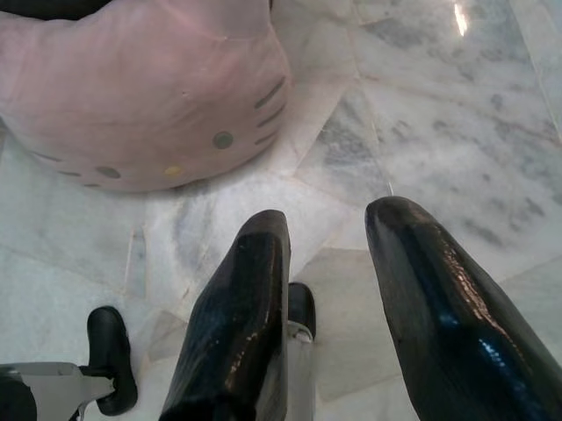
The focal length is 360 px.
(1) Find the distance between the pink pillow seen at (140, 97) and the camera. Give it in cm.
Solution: around 44.6 centimeters
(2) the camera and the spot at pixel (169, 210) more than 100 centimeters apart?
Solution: no
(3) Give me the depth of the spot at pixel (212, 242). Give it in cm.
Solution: around 66.8 centimeters
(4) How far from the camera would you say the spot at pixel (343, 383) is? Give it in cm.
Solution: around 60.9 centimeters
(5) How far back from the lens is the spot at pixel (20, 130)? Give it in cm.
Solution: around 47.9 centimeters
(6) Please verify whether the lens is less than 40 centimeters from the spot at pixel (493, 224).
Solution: no
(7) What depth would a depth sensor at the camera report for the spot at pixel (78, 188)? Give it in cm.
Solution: around 71.0 centimeters
